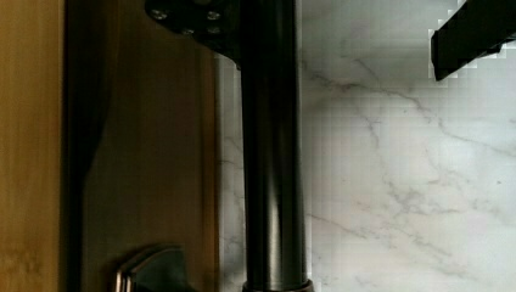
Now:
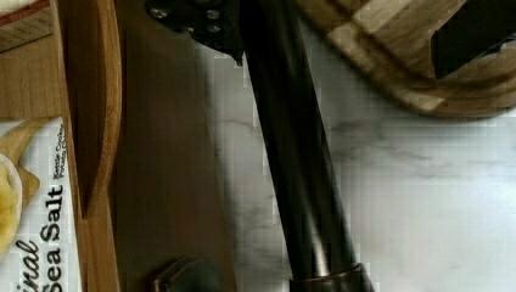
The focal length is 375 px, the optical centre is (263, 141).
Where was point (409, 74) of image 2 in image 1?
out of view
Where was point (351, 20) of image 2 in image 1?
out of view
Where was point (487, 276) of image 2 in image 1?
out of view
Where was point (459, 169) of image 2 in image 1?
out of view
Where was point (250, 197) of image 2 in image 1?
[405, 179]
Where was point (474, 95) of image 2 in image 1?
out of view
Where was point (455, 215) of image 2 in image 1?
out of view
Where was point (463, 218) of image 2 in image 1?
out of view
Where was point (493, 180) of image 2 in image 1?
out of view
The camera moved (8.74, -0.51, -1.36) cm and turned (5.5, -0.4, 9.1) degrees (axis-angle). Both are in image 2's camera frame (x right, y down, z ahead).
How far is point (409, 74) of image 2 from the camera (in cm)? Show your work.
In image 1: out of view, so can't triangulate
Depth by eye ≈ 18.3 cm
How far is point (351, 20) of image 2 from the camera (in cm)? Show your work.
In image 1: out of view, so can't triangulate
Depth by eye ≈ 19.4 cm
